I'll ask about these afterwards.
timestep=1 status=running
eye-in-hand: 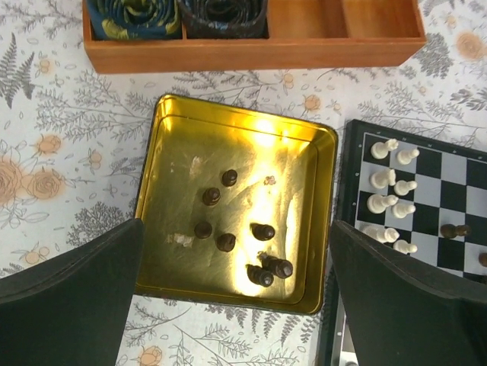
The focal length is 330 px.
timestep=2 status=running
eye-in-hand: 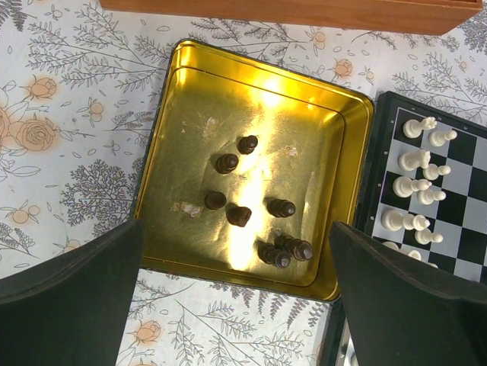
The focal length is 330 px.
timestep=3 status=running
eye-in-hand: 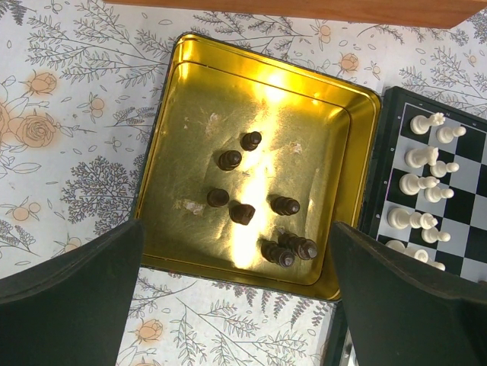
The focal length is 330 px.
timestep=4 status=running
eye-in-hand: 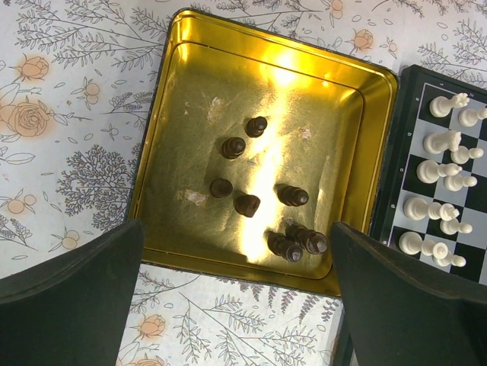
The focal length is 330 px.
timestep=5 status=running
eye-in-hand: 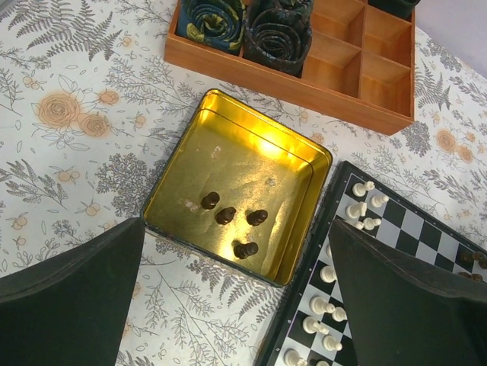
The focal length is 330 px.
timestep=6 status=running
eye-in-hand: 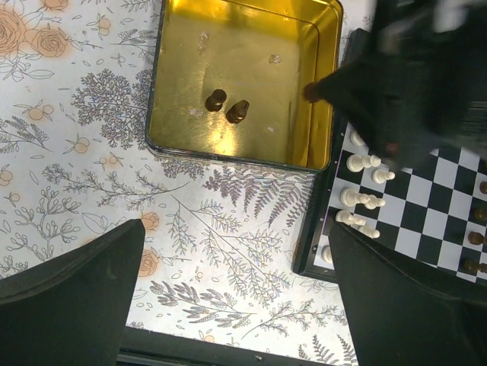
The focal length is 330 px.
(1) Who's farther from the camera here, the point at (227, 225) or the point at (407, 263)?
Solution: The point at (227, 225).
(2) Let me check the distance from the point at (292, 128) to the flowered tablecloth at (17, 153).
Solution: 26.3 cm.
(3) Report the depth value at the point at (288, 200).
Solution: 35.4 cm.
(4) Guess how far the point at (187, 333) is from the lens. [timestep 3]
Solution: 27.3 cm.
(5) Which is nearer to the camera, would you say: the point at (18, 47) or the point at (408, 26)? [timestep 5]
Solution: The point at (18, 47).
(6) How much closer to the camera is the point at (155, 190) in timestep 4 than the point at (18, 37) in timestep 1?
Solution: 6.8 cm.
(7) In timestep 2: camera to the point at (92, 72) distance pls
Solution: 27.6 cm.
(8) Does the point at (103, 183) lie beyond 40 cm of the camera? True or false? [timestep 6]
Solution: False.
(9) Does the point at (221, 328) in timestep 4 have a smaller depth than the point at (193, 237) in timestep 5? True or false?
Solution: True.
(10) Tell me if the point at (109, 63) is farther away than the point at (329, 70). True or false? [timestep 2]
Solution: False.
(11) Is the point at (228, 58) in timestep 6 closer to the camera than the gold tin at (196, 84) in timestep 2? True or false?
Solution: False.
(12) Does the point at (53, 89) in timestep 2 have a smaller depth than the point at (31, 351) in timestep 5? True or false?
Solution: False.
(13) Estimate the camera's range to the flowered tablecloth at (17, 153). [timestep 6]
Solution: 28.6 cm.
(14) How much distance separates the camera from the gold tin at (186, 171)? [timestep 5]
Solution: 38.5 cm.
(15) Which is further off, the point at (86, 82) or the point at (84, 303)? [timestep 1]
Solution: The point at (86, 82).
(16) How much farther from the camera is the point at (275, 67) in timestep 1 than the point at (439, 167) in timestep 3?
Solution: 5.5 cm.
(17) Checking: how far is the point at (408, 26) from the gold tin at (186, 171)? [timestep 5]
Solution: 41.2 cm.
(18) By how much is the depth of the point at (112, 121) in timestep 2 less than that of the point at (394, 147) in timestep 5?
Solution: 21.7 cm.
